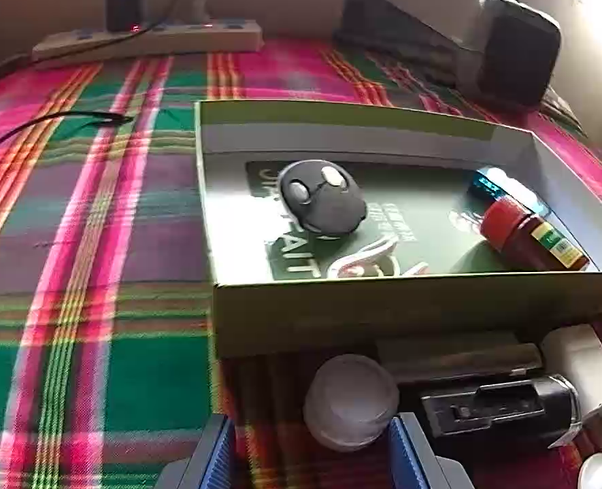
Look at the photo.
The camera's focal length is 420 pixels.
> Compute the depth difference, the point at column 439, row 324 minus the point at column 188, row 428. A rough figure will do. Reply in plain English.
Relative to the point at column 188, row 428, the point at column 439, row 324 is further back by 3 centimetres.
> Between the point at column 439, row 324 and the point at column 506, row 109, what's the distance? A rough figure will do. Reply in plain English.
Measured in 3D, the distance from the point at column 439, row 324 to the point at column 506, row 109 is 39 centimetres.
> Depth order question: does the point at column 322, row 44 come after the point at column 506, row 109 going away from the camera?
Yes.
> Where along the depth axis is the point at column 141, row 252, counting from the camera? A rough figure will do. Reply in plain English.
The point at column 141, row 252 has a depth from the camera of 18 centimetres.
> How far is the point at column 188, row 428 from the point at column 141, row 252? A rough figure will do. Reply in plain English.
The distance from the point at column 188, row 428 to the point at column 141, row 252 is 9 centimetres.
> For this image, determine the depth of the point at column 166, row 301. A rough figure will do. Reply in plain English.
Seen from the camera, the point at column 166, row 301 lies at a depth of 16 centimetres.
